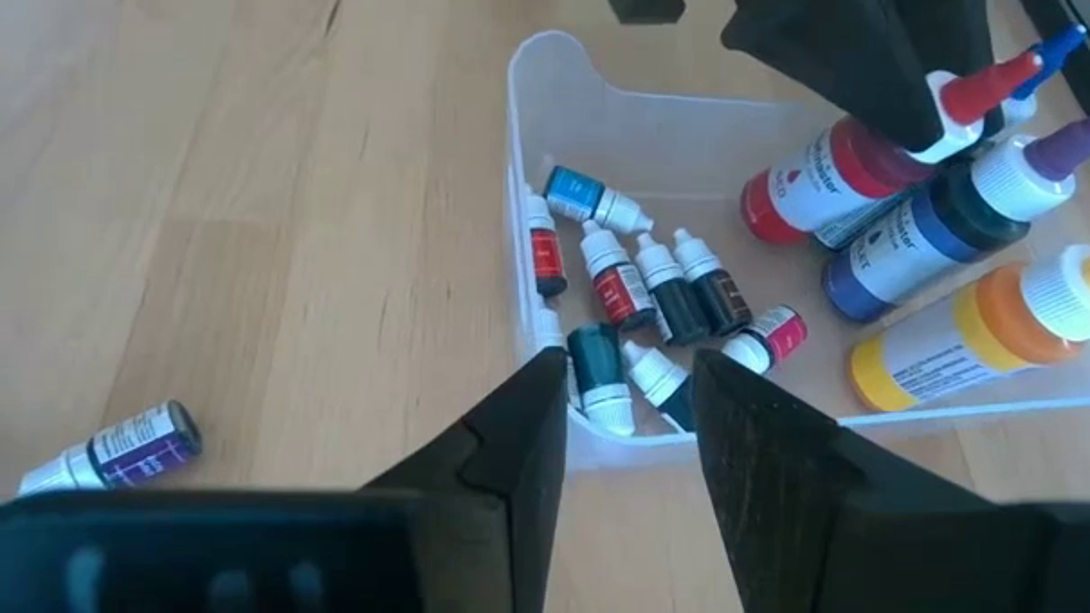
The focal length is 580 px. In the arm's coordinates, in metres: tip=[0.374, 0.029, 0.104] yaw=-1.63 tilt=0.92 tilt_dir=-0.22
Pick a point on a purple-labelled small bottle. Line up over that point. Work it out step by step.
Purple-labelled small bottle: pixel (127, 449)
Spot straight below the gripper: (539, 505)
Offset right in the picture: about -0.125 m
Offset up in the picture: about 0.006 m
Picture right, in the arm's axes = (cos(yaw), sin(yaw)) = (cos(-1.63), sin(-1.63)) = (-0.059, -0.998)
Picture up, in the arm's axes = (-sin(yaw), cos(yaw)) = (0.998, -0.059)
Move = offset right * picture right + offset up * picture up = -0.125 * (-0.059, -0.998) + 0.006 * (0.998, -0.059) = (0.013, 0.124) m
Goal = tip + move = (0.374, 0.029) + (0.013, 0.124) = (0.387, 0.153) m
Length of the move = sqrt(0.013^2 + 0.124^2) = 0.125 m
Lined up before moving (within 0.02 m)? 0.125 >= 0.02, so no
